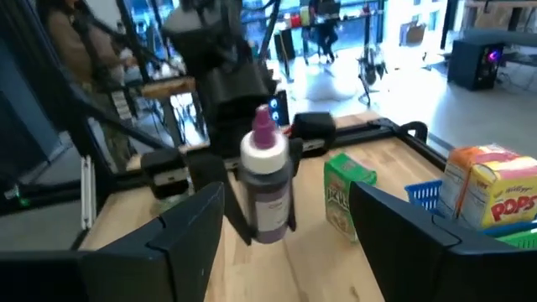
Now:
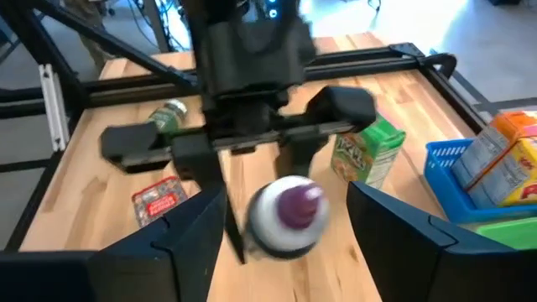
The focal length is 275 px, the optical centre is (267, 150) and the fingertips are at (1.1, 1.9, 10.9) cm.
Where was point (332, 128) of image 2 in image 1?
[308, 144]
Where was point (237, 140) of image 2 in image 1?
[236, 158]
